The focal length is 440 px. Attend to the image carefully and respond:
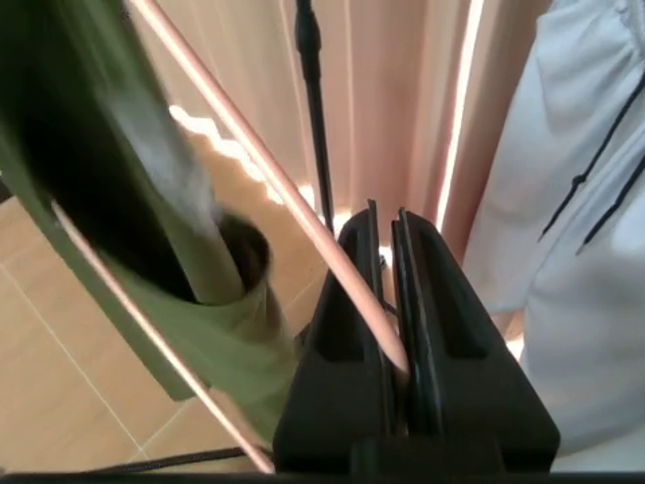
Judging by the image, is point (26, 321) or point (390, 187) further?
point (26, 321)

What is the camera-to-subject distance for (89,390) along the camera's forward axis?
1.180m

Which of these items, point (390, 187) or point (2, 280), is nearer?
point (390, 187)

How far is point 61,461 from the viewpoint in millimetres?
1097

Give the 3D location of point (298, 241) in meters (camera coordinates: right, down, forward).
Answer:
(-0.070, -0.002, 1.377)

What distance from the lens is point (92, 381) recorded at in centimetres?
119.2

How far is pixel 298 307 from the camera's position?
1266 mm

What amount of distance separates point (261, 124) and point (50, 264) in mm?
848

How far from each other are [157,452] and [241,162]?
0.910 metres

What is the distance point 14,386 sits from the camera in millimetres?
1219

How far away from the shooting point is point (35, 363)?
49.03 inches

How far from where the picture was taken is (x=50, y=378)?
1214 millimetres

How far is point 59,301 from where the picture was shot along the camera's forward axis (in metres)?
1.337

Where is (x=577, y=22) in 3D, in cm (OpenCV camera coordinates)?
(24.3, -21.0, 39.8)

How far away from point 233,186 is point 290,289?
0.447 meters

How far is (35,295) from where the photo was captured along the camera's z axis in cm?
136.4

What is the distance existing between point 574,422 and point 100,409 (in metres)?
1.121

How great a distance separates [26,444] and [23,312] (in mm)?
384

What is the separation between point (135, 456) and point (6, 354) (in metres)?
0.515

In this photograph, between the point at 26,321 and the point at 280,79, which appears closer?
the point at 280,79

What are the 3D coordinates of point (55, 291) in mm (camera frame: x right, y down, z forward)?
(-791, 146, 1359)
